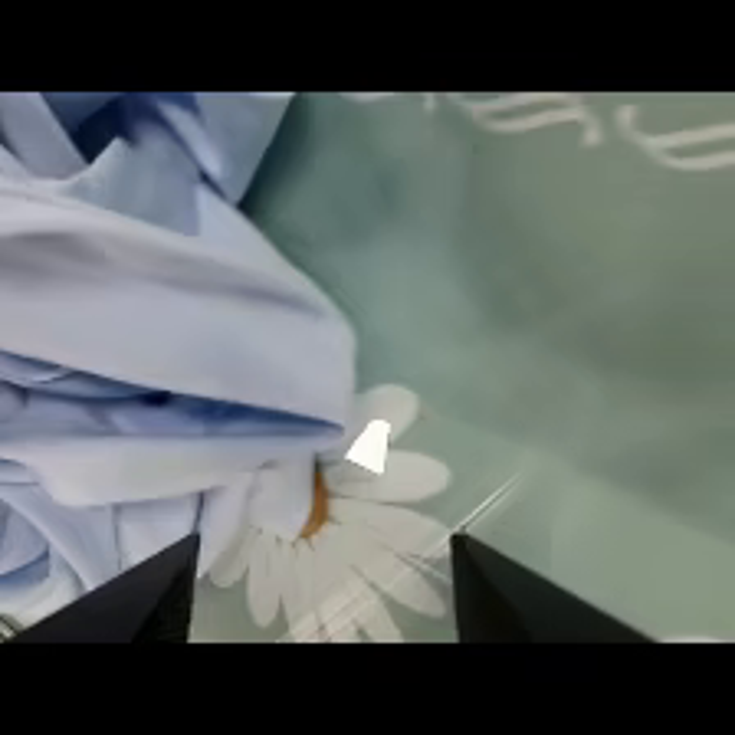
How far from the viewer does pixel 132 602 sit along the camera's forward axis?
148 millimetres

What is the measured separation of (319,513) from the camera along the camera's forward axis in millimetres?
240

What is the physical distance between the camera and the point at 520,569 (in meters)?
0.17

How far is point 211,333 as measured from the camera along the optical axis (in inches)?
7.88

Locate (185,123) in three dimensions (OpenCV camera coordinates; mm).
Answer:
(-36, -78, 205)

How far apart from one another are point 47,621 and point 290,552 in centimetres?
12.6

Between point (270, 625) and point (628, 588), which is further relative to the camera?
point (270, 625)

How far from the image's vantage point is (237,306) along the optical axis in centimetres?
20.0

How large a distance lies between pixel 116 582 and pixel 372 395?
3.39 inches

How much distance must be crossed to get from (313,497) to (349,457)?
0.93 inches

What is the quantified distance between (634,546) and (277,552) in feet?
0.41

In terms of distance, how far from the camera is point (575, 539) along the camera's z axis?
18.3cm

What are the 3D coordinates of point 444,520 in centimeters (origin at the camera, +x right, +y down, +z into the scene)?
(3.5, 3.1, 20.8)

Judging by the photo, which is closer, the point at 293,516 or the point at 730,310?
the point at 730,310

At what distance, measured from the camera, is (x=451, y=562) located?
0.684ft

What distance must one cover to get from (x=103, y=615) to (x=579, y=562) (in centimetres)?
11.3

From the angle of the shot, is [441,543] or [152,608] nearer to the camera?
[152,608]

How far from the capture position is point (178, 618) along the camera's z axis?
6.87 inches

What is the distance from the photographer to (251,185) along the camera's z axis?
8.31 inches

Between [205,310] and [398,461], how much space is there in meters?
0.07

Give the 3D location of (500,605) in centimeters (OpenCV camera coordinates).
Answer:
(3.8, 4.2, 16.0)
